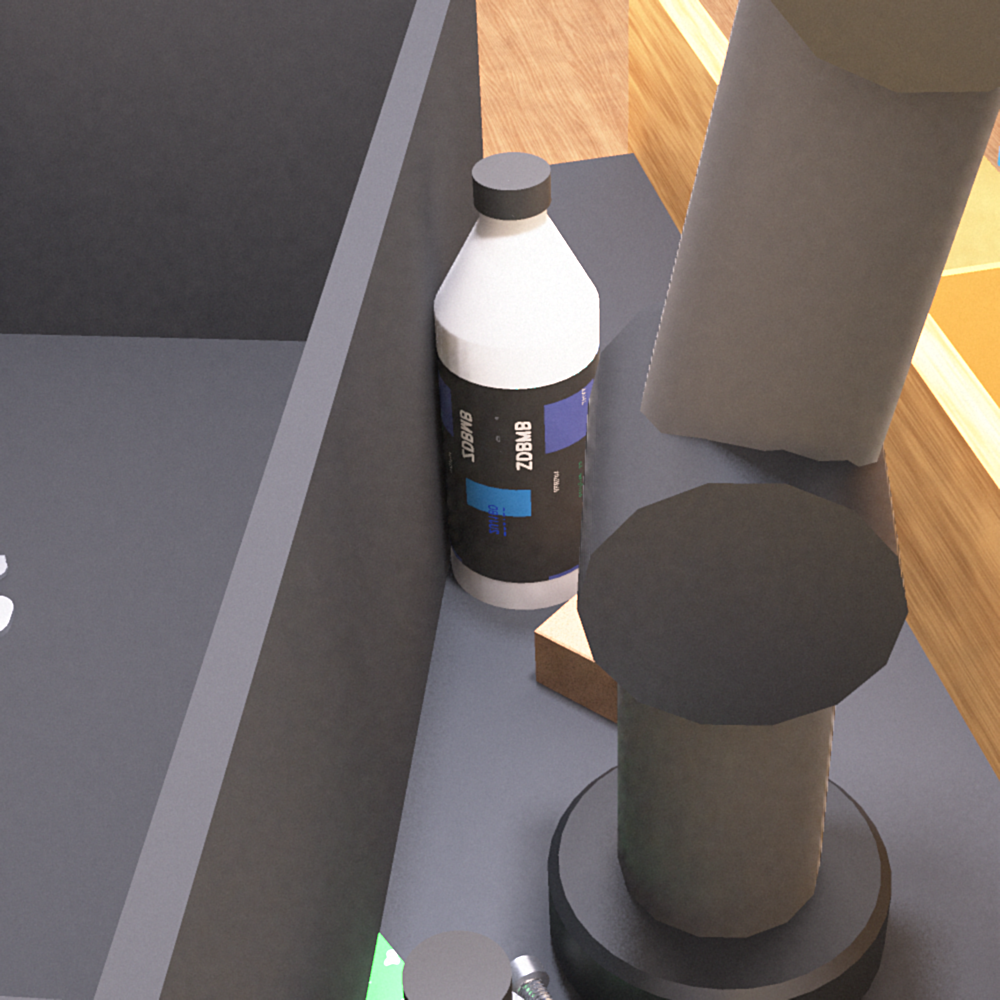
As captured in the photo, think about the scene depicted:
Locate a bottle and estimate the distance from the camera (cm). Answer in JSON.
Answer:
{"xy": [515, 391], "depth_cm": 75.4}

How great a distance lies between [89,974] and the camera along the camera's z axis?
677 millimetres

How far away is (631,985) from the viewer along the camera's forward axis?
631 mm

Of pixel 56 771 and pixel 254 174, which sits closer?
pixel 56 771

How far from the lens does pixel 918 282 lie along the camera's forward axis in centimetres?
48.9

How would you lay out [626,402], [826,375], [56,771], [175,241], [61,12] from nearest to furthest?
[826,375] → [626,402] → [56,771] → [61,12] → [175,241]

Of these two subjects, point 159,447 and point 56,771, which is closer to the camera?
point 56,771

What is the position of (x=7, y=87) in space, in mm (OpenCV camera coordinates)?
(-235, -197, 916)

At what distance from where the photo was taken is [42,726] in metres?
0.775

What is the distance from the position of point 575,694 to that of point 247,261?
31.5cm

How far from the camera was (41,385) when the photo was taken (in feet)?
3.174

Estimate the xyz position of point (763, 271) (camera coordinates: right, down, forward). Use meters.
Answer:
(0.066, -0.058, 0.484)

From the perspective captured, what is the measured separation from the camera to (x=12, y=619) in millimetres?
827

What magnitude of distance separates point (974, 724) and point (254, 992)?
0.363 meters

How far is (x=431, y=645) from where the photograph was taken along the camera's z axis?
802 millimetres

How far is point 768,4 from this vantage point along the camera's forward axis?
453 millimetres

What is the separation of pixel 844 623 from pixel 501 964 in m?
0.132

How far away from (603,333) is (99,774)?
0.372 metres
